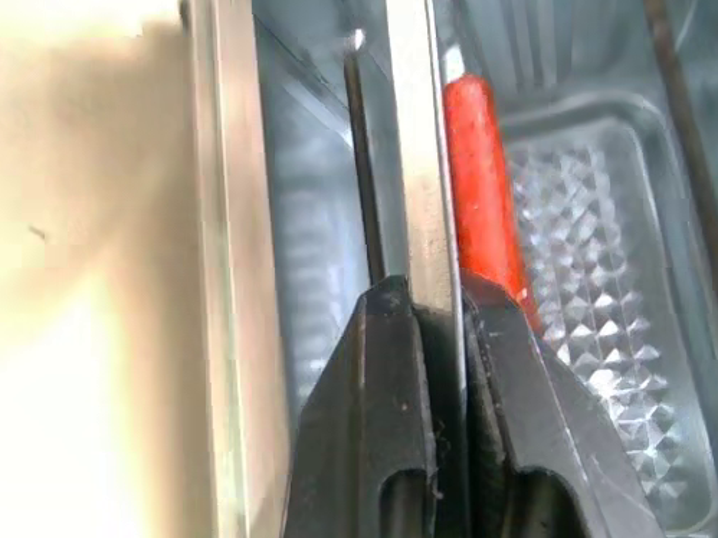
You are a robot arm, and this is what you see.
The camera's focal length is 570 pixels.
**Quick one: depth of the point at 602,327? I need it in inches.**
Roughly 11.9 in.

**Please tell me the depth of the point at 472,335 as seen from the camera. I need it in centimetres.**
Roughly 7.1 cm.

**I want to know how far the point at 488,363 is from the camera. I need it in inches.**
Roughly 2.6 in.

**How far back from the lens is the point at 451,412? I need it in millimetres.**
Roughly 71 mm.

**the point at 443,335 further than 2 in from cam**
Yes.

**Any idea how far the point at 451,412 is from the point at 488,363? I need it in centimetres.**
Roughly 0.9 cm.

